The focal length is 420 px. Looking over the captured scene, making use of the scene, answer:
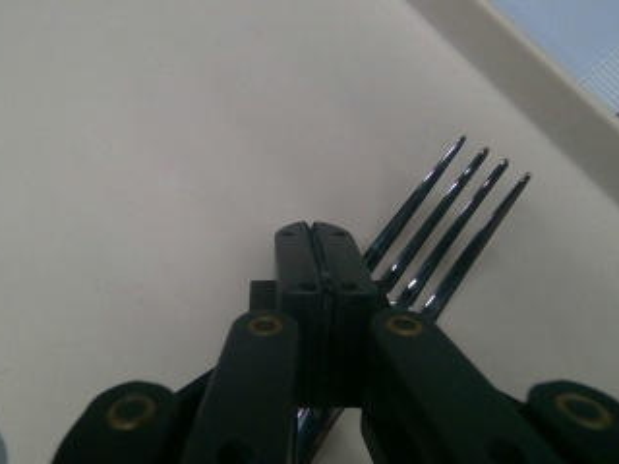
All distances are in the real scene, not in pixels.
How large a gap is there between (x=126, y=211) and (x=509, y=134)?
0.366 feet

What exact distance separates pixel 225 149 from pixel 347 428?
3.16 inches

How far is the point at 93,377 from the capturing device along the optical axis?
107mm

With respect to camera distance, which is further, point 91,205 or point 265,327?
point 91,205

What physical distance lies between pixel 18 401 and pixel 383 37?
0.15 m

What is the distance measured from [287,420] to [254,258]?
6.8 cm

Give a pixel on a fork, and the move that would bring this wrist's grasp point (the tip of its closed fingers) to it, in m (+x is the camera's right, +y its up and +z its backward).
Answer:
(455,225), offset (0.040, 0.008, -0.005)

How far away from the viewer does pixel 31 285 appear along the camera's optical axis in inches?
4.41

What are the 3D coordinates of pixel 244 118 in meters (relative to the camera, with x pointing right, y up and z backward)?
(-0.019, 0.034, -0.124)

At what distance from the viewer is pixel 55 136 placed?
0.401 ft

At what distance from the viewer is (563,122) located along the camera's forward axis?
0.12m

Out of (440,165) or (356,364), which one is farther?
(440,165)

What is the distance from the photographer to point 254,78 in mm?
127

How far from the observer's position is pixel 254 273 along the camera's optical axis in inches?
4.49

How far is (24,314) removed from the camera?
4.34 inches

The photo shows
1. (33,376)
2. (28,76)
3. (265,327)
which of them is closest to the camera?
(265,327)

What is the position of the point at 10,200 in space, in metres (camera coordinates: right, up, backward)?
(-0.089, 0.010, -0.117)

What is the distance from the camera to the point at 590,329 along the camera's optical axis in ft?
0.37
